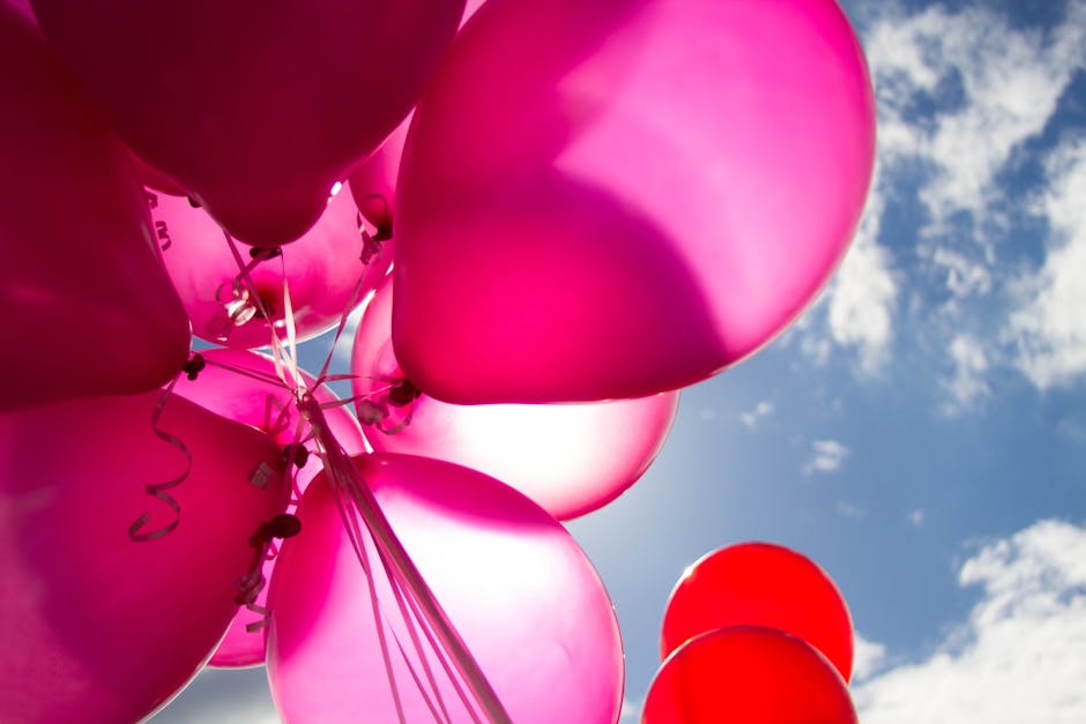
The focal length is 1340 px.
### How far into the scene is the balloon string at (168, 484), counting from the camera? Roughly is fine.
933 mm

